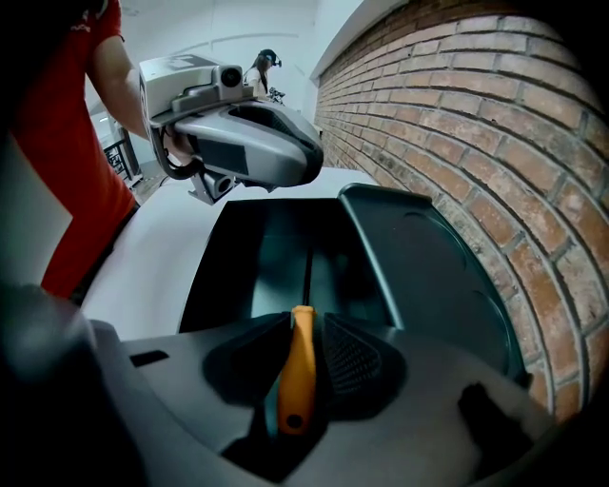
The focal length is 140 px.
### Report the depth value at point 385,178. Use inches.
17.9 in.

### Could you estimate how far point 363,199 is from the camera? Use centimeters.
14.5 cm.

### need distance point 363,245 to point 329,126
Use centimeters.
141.5 cm.

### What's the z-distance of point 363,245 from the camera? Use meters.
0.106 m.

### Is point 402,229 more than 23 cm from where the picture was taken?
No.

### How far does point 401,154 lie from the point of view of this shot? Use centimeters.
36.1 cm.

